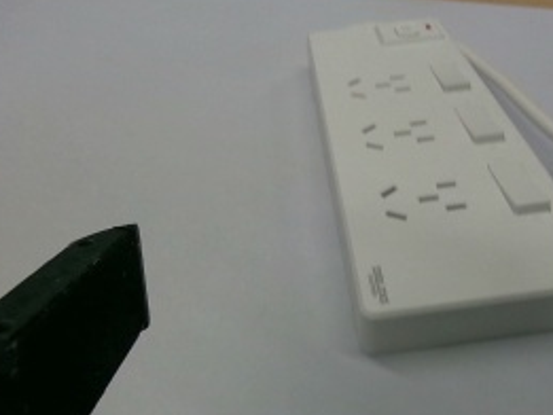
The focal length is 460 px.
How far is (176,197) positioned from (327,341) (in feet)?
0.362

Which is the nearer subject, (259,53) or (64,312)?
(64,312)

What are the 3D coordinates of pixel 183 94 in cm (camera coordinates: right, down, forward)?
(-6.1, -7.5, 31.0)

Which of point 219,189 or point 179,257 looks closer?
point 179,257

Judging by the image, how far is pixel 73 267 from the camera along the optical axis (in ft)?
0.256

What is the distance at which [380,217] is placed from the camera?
0.568 ft

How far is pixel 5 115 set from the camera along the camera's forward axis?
321 millimetres

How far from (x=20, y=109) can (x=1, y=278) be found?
0.157 m

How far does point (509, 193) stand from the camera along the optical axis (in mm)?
169

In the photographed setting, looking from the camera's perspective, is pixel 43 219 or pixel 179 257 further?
pixel 43 219

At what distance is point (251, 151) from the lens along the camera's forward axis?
0.835 ft

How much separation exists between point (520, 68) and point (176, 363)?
263 mm

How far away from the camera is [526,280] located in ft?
0.470

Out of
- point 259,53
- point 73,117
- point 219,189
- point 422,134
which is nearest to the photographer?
point 422,134

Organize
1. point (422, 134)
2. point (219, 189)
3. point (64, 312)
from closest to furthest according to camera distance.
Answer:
point (64, 312)
point (422, 134)
point (219, 189)

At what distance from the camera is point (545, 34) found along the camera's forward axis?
1.001ft

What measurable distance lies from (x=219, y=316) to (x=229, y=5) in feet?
1.054

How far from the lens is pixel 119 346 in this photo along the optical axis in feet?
0.280

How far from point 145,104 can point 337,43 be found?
5.10 inches

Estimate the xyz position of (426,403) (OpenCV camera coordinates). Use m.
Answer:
(0.049, 0.064, 0.145)

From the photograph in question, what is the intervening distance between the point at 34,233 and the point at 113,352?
172 millimetres

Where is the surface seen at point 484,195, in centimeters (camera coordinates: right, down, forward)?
(8.1, -0.5, 17.3)

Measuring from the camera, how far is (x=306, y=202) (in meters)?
0.220
